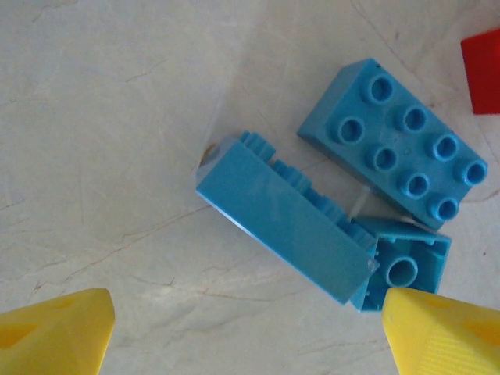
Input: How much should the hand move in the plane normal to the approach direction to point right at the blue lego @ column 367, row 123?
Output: 0.040 metres to the right, 0.047 metres up
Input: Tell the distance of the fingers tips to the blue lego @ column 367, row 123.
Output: 0.070 metres
